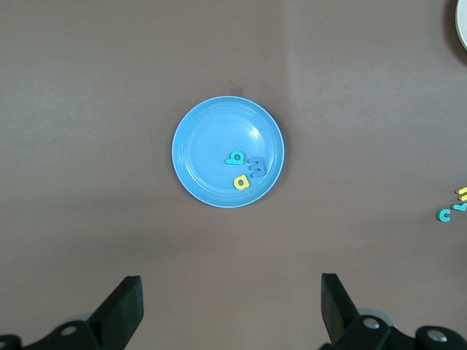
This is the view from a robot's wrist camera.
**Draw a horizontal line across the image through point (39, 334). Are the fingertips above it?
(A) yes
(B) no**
(A)

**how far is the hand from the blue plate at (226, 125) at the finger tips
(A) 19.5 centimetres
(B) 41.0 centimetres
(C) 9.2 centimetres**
(B)

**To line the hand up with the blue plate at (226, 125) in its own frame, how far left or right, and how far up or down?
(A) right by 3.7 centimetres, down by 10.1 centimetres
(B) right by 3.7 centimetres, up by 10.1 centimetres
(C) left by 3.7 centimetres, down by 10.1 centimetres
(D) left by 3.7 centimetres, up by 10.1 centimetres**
(D)

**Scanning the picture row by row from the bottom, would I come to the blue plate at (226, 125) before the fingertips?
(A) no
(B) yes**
(A)

